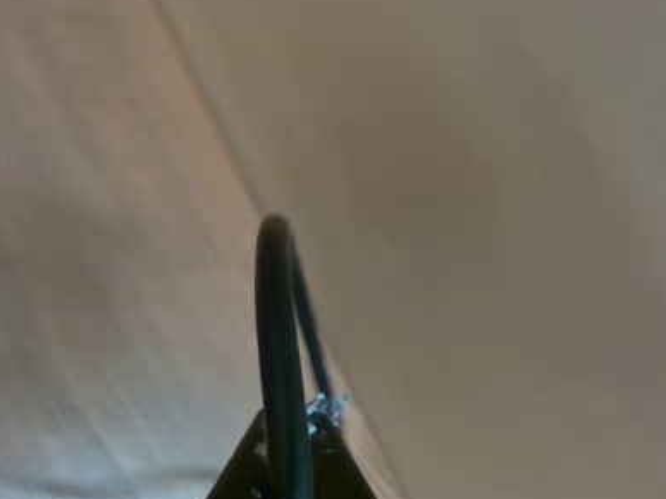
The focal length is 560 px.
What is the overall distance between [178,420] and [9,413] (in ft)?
0.32

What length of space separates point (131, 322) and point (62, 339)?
43mm

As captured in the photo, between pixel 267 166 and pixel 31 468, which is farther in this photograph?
pixel 267 166

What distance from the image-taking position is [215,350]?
0.38m

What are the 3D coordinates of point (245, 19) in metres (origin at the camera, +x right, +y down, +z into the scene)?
(-0.058, -0.151, 0.362)

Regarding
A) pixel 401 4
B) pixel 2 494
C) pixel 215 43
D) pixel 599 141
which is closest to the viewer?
pixel 599 141

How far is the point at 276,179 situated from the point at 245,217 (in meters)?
0.04

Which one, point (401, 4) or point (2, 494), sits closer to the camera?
point (401, 4)

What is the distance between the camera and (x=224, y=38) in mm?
385

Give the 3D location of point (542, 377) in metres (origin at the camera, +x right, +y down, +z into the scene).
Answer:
(0.106, 0.065, 0.291)

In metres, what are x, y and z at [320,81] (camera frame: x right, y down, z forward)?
(-0.008, -0.100, 0.331)

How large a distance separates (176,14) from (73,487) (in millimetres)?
334

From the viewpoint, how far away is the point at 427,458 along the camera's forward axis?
0.39 metres

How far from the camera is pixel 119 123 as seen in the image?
0.39m

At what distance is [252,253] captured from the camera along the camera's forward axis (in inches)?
16.47

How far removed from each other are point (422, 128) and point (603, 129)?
0.09 m

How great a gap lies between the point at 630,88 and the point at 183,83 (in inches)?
12.36

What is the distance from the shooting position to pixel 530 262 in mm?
272

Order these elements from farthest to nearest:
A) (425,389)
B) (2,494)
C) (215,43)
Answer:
(215,43)
(425,389)
(2,494)

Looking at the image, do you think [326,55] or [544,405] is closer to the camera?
[544,405]

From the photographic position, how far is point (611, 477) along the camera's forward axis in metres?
0.28

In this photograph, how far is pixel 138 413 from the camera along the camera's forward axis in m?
0.34

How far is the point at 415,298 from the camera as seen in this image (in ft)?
1.11
